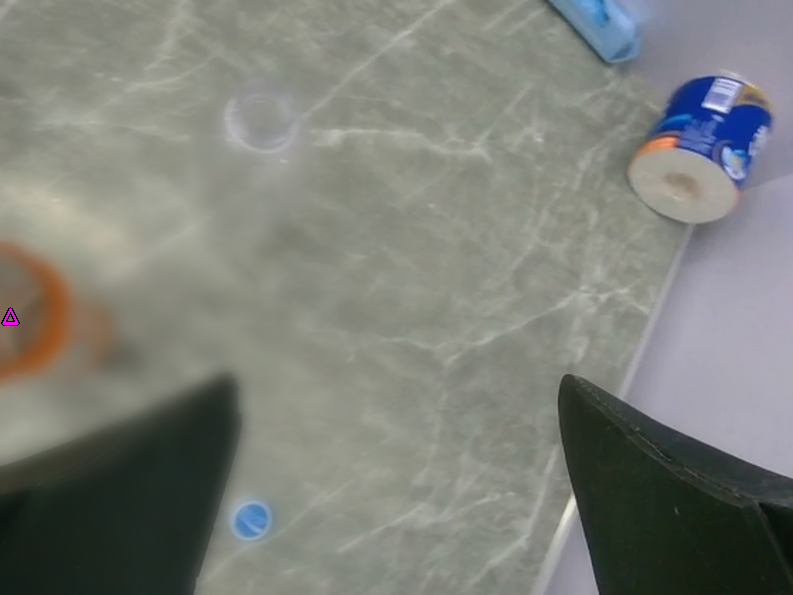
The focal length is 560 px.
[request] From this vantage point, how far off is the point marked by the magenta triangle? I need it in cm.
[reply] The point marked by the magenta triangle appears at a camera distance of 21.0 cm.
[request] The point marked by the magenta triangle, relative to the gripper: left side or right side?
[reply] Relative to the end effector, the point marked by the magenta triangle falls on the left.
